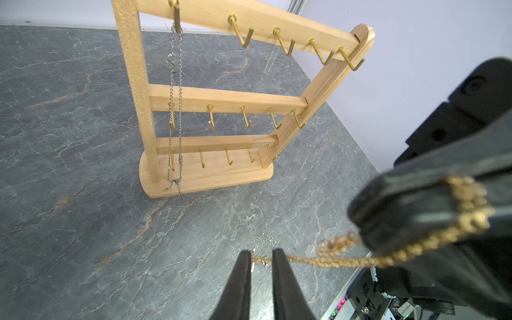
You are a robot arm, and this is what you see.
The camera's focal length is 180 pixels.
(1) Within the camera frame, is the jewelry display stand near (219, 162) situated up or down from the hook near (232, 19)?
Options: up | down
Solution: down
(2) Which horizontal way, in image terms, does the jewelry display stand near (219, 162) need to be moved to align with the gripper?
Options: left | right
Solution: right
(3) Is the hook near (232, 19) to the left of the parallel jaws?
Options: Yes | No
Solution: Yes
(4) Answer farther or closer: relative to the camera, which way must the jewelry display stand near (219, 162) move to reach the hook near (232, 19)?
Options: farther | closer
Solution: closer
